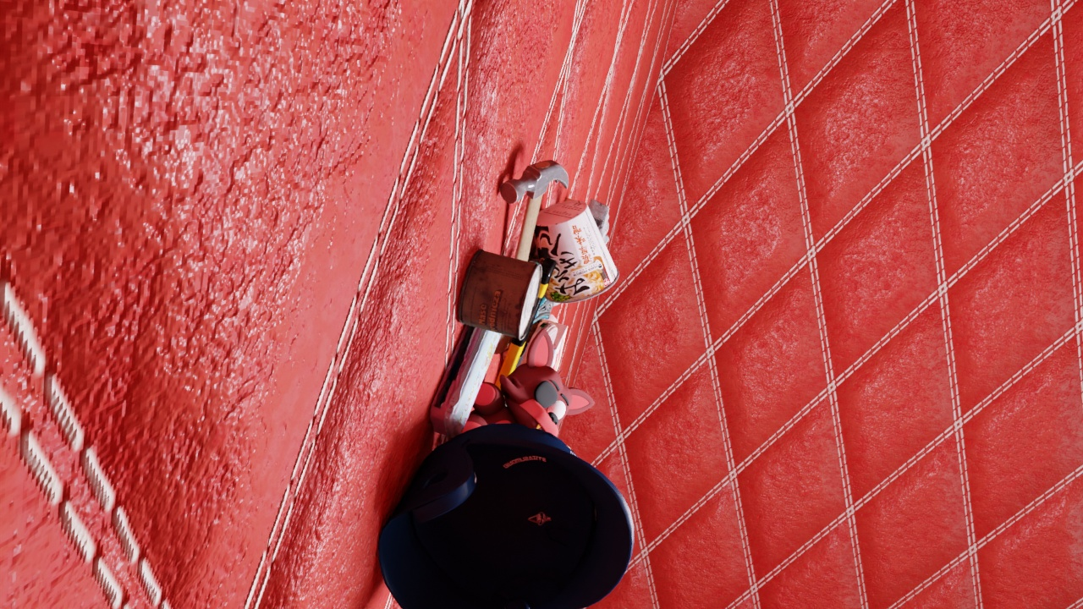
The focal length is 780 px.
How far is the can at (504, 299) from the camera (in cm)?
89.5
